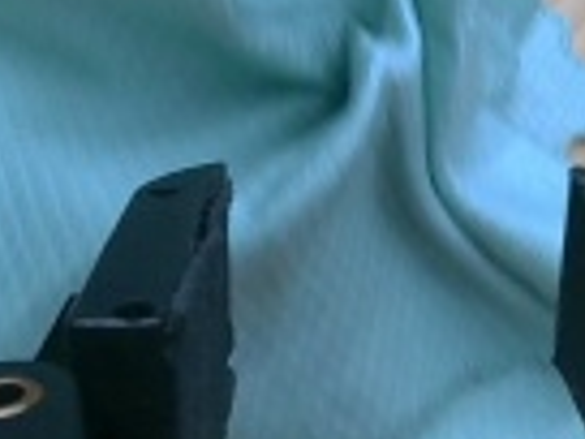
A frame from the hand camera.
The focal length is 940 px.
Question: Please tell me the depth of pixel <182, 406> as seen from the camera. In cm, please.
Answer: About 7.6 cm.

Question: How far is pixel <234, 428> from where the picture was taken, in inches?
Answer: 5.4 in, roughly.

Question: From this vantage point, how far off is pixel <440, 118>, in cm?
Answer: 14.3 cm from the camera.

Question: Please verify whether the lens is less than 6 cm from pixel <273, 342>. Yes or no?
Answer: No

